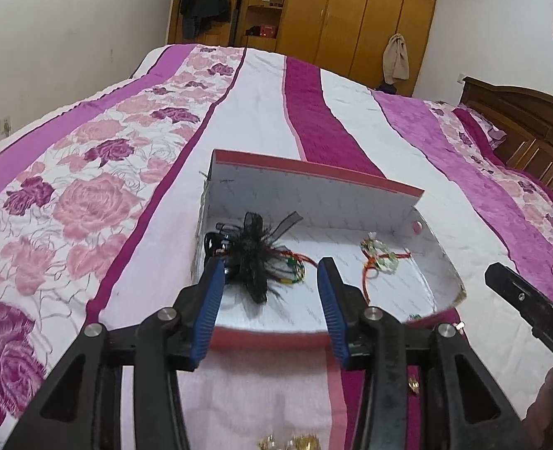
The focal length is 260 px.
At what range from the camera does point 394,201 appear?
11.78 inches

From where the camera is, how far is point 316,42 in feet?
6.453

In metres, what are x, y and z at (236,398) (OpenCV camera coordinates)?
(-0.027, 0.125, 0.150)

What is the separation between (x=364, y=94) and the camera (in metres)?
1.049

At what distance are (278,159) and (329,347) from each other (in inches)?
7.13

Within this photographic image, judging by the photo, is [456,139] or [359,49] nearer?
[456,139]

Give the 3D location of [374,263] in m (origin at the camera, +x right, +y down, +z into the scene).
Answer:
(0.116, 0.047, 0.285)

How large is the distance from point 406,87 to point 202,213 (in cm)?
287.2

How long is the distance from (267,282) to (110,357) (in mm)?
181

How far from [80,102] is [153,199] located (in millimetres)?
540

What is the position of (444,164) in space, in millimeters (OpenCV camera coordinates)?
(560, -186, 693)

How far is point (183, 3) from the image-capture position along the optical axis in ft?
6.134

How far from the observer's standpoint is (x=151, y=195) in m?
0.279

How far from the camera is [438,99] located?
1.825 m

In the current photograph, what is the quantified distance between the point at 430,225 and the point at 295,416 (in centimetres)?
36.2

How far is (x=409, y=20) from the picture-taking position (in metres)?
1.710

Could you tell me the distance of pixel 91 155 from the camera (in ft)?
1.018

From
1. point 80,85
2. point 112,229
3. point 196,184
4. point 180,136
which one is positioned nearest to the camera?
point 112,229

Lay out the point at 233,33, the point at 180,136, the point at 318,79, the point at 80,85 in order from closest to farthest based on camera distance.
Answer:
1. the point at 180,136
2. the point at 318,79
3. the point at 80,85
4. the point at 233,33

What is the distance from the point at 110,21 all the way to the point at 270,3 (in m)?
1.694

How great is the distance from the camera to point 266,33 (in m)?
2.085
